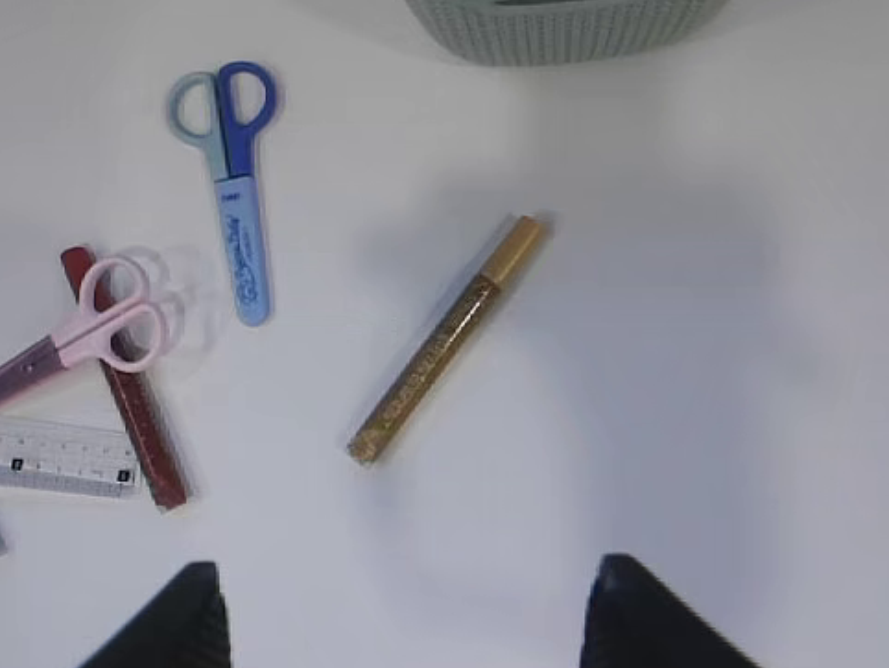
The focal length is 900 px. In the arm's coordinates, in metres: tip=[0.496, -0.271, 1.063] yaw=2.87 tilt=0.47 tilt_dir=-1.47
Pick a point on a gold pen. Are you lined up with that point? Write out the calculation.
Gold pen: at (485, 290)
Where the gripper would land: (503, 459)
Error right in the image ≈ -0.007 m
Error up in the image ≈ 0.074 m
Image right, in the arm's axes = (cos(yaw), sin(yaw)) = (cos(2.87), sin(2.87)) = (-0.963, 0.268)
Image up, in the arm's axes = (-sin(yaw), cos(yaw)) = (-0.268, -0.963)
Move = error right · image right + error up · image up = -0.007 · (-0.963, 0.268) + 0.074 · (-0.268, -0.963) = (-0.013, -0.073) m
New position = tip + move = (0.496, -0.271) + (-0.013, -0.073) = (0.483, -0.344) m
Distance to move = √((-0.013)² + (-0.073)²) = 0.074 m
Lined up (within 0.02 m)? 0.074 ≥ 0.02, so no
